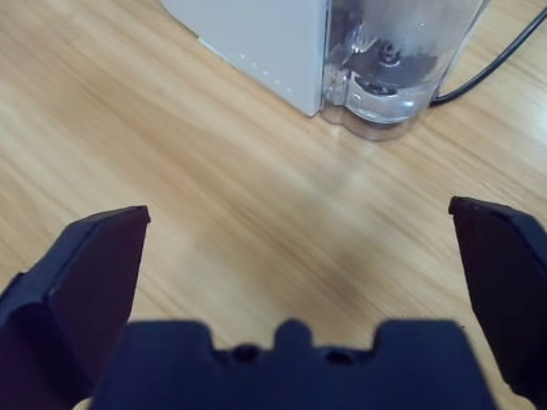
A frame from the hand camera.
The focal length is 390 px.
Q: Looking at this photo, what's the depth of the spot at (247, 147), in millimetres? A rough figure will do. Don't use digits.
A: Three hundred eight millimetres
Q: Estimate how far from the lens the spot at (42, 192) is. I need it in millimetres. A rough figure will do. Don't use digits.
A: Three hundred five millimetres
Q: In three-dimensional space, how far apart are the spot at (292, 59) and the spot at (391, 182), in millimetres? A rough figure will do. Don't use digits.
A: One hundred twelve millimetres
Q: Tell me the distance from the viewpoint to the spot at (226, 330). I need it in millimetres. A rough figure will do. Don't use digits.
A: Two hundred fifty-nine millimetres
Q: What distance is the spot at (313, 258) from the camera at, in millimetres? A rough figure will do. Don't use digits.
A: Two hundred seventy-three millimetres
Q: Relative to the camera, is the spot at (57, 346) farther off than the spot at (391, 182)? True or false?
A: False
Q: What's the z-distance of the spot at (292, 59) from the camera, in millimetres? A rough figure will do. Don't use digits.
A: Two hundred sixty-seven millimetres
